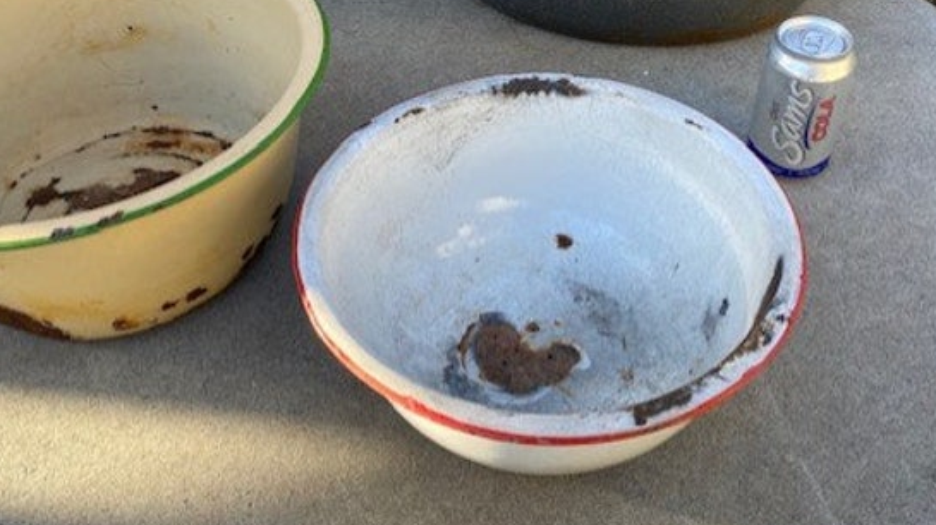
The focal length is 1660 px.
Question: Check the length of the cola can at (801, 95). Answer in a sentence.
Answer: Measured along its longest side, the cola can at (801, 95) is about 11.7 centimeters.

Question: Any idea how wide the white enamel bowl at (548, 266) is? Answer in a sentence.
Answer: Measured across, the white enamel bowl at (548, 266) comes to 35.0 centimeters.

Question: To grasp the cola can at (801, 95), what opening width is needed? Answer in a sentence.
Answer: Measured across, the cola can at (801, 95) comes to 6.3 centimeters.

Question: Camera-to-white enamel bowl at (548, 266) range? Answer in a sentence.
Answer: The camera is separated from the white enamel bowl at (548, 266) by 118.4 centimeters.

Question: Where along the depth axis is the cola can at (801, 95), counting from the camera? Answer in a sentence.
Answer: The estimated depth of the cola can at (801, 95) from the camera is 119.9 centimeters.

